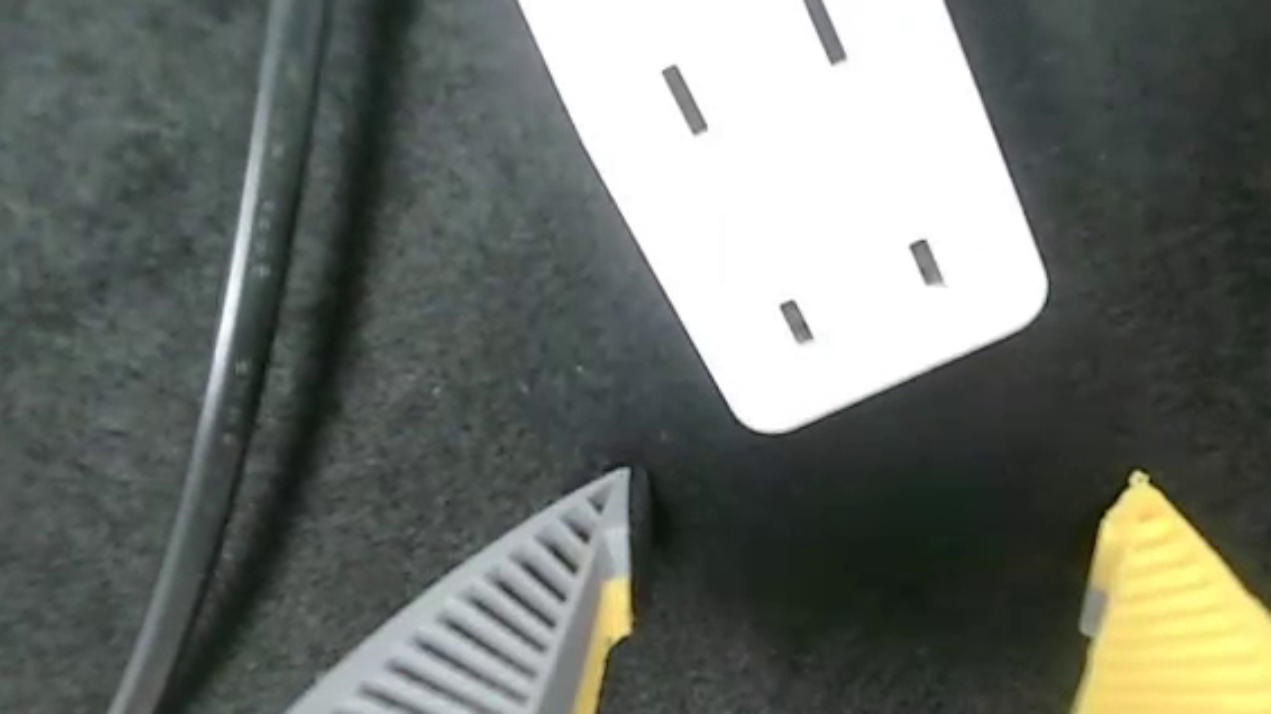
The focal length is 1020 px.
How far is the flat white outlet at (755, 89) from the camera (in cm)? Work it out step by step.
Actual span ≈ 3.0 cm
Edges: (593, 163), (945, 4)
Span in the image = √((945 − 593)² + (163 − 4)²) = 386 px
Depth = focal length × actual span / span in the image = 1020 × 3.0 / 386 = 7.9 cm
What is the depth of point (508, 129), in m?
0.100
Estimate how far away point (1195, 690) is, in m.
0.088
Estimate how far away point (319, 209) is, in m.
0.103
